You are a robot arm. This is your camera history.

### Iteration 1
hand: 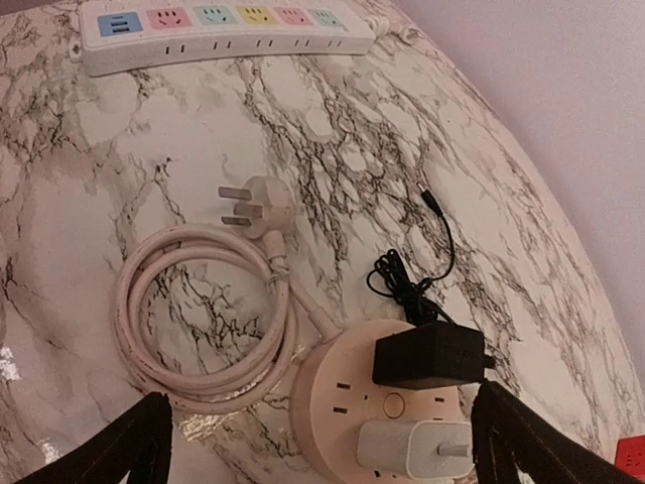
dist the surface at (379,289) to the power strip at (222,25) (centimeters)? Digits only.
24.7


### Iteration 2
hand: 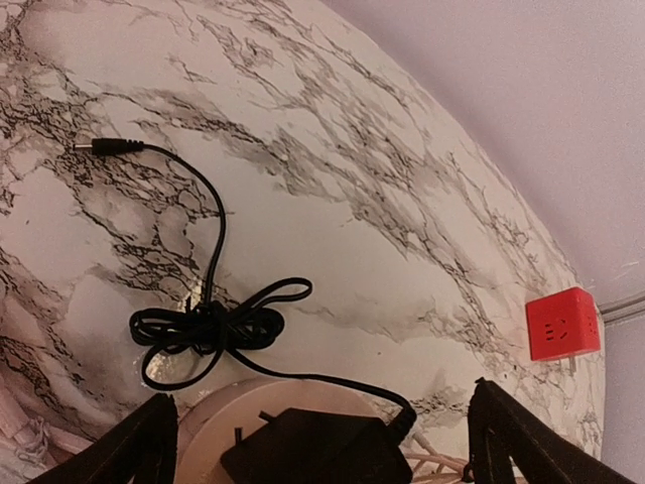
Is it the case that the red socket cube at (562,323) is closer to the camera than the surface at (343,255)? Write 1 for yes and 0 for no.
0

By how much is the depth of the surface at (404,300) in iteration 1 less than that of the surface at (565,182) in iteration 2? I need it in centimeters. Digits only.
13.9

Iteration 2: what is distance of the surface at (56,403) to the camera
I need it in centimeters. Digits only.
9.8

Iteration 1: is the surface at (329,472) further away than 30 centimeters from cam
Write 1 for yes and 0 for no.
0

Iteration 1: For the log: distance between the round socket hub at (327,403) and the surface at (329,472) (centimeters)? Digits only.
3.9

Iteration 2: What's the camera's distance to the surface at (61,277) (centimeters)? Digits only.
11.7

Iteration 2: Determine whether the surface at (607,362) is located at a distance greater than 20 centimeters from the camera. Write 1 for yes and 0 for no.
1

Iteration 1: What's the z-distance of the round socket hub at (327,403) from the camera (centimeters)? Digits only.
15.8

